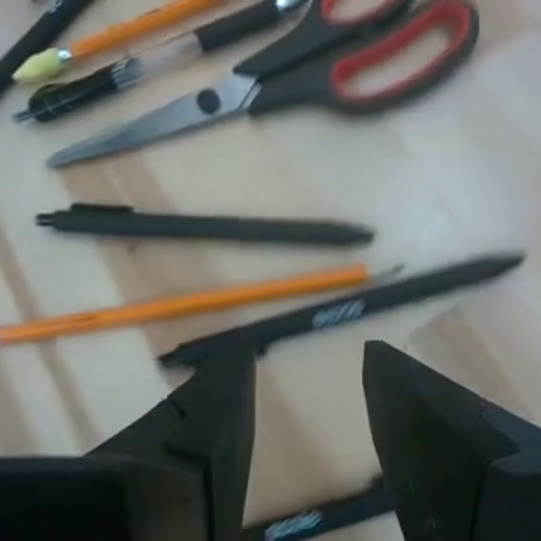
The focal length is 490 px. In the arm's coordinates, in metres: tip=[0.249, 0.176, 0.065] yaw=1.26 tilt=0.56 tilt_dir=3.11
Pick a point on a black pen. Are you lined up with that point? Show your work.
Black pen: at (341, 310)
Spot straight below the gripper: (330, 360)
Offset right in the picture ≈ 0.005 m
Offset up in the picture ≈ 0.020 m
Picture right, in the arm's axes = (cos(yaw), sin(yaw)) = (cos(1.26), sin(1.26)) = (0.306, 0.952)
Picture up, in the arm's axes = (-sin(yaw), cos(yaw)) = (-0.952, 0.306)
Move = offset right · picture right + offset up · picture up = 0.005 · (0.306, 0.952) + 0.020 · (-0.952, 0.306) = (-0.018, 0.011) m
New position = tip + move = (0.249, 0.176) + (-0.018, 0.011) = (0.231, 0.187) m
Distance to move = √((-0.018)² + 0.011²) = 0.021 m
Lined up (within 0.02 m)? 0.021 ≥ 0.02, so no
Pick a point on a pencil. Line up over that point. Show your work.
Pencil: at (184, 305)
Spot straight below the gripper: (330, 360)
Offset right in the picture ≈ -0.058 m
Offset up in the picture ≈ 0.021 m
Picture right, in the arm's axes = (cos(yaw), sin(yaw)) = (cos(1.26), sin(1.26)) = (0.306, 0.952)
Picture up, in the arm's axes = (-sin(yaw), cos(yaw)) = (-0.952, 0.306)
Move = offset right · picture right + offset up · picture up = -0.058 · (0.306, 0.952) + 0.021 · (-0.952, 0.306) = (-0.038, -0.049) m
New position = tip + move = (0.249, 0.176) + (-0.038, -0.049) = (0.211, 0.127) m
Distance to move = √((-0.038)² + (-0.049)²) = 0.062 m
Lined up to begin with (within 0.02 m)? 0.062 ≥ 0.02, so no
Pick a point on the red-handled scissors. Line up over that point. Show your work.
Red-handled scissors: at (298, 72)
Spot straight below the gripper: (330, 360)
Offset right in the picture ≈ -0.010 m
Offset up in the picture ≈ 0.121 m
Picture right, in the arm's axes = (cos(yaw), sin(yaw)) = (cos(1.26), sin(1.26)) = (0.306, 0.952)
Picture up, in the arm's axes = (-sin(yaw), cos(yaw)) = (-0.952, 0.306)
Move = offset right · picture right + offset up · picture up = -0.010 · (0.306, 0.952) + 0.121 · (-0.952, 0.306) = (-0.118, 0.028) m
New position = tip + move = (0.249, 0.176) + (-0.118, 0.028) = (0.131, 0.204) m
Distance to move = √((-0.118)² + 0.028²) = 0.121 m
Lined up to begin with (within 0.02 m)? 0.121 ≥ 0.02, so no
